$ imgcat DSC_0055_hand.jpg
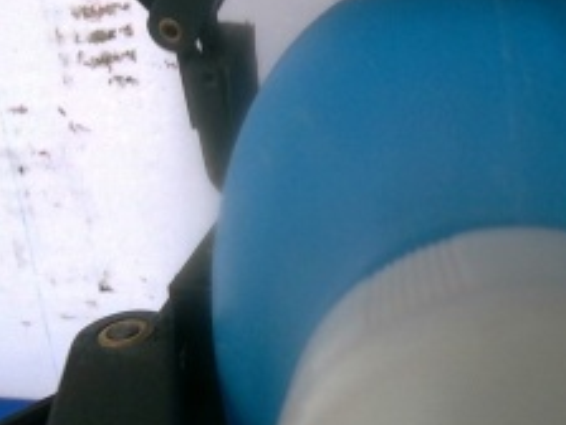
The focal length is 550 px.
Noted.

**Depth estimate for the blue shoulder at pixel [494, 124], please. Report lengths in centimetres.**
7.7

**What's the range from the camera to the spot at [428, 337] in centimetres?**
5.9

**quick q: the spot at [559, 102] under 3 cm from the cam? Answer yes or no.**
no

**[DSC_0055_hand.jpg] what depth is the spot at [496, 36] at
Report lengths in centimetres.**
8.1

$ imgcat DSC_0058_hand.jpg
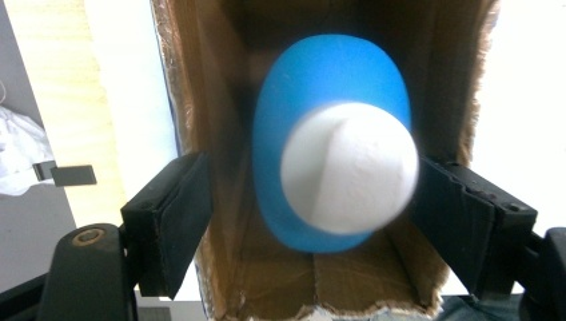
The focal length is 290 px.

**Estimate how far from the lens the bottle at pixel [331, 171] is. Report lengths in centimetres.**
6.6

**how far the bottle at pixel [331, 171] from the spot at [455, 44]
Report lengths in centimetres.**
7.0

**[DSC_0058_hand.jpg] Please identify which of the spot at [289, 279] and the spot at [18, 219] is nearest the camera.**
spot at [289, 279]

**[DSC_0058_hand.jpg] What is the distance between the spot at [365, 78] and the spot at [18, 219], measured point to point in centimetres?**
146.1

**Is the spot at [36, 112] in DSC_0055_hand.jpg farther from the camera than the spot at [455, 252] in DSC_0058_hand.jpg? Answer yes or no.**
yes

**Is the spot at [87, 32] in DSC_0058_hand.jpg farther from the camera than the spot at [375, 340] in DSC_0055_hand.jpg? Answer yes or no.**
yes

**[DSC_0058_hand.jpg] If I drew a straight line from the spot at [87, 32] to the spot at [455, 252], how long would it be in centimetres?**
32.1

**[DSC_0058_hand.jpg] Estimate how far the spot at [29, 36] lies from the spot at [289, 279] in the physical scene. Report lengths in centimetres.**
31.7

